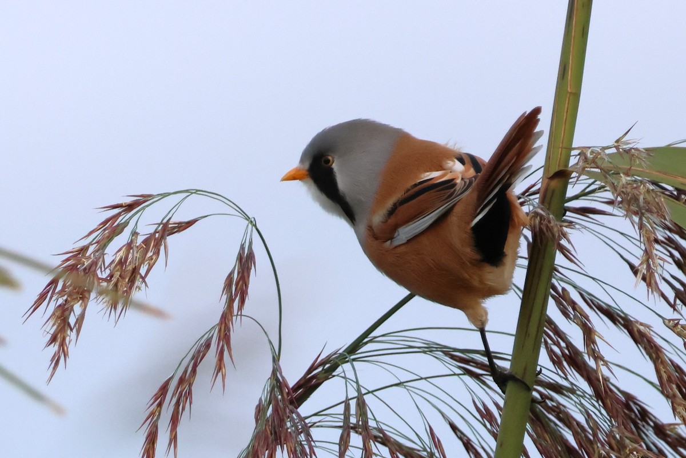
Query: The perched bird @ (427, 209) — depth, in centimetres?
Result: Around 26.8 centimetres.
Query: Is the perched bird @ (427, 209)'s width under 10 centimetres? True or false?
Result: True.
